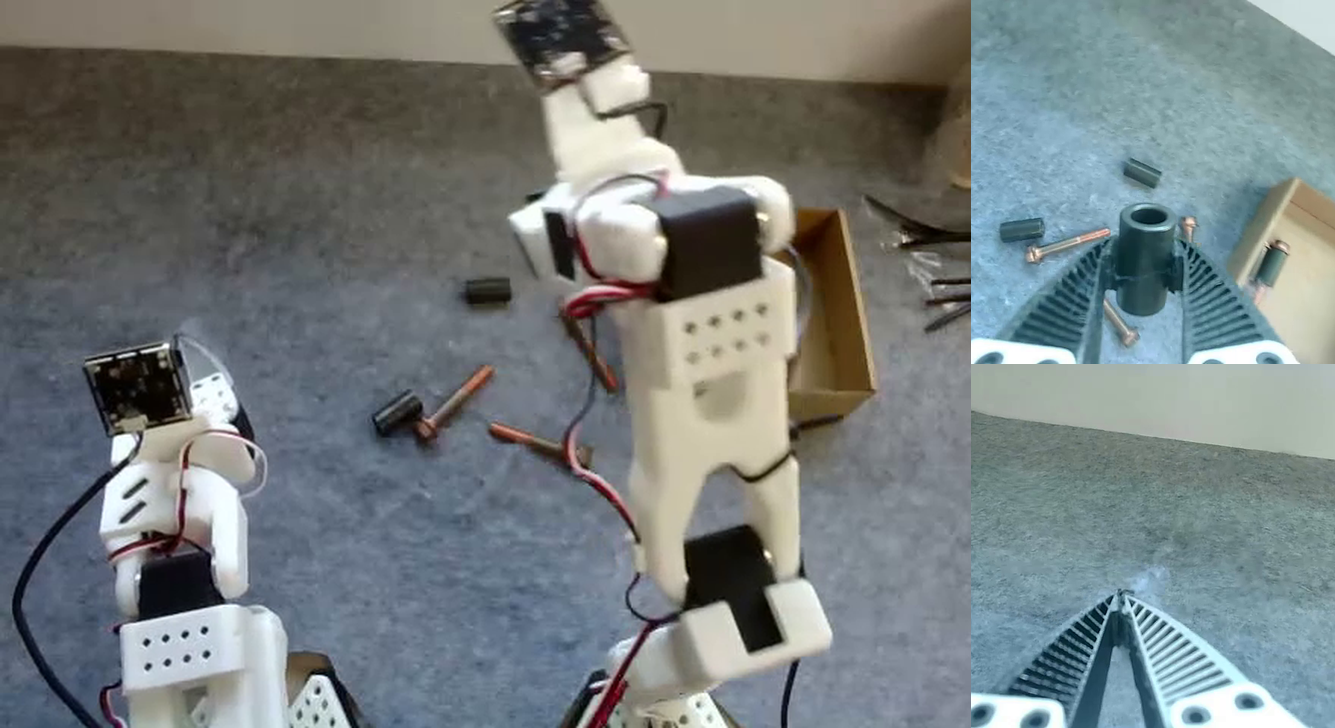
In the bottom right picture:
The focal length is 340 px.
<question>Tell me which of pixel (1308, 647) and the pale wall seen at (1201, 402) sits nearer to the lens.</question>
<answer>pixel (1308, 647)</answer>
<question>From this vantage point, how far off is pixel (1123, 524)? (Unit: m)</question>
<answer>0.321 meters</answer>
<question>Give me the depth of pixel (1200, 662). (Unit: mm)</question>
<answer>92 millimeters</answer>
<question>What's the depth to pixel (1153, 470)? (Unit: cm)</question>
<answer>39.1 centimeters</answer>
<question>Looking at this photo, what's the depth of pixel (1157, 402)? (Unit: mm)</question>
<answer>425 millimeters</answer>
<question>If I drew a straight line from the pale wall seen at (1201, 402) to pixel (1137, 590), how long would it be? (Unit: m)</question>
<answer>0.263 meters</answer>
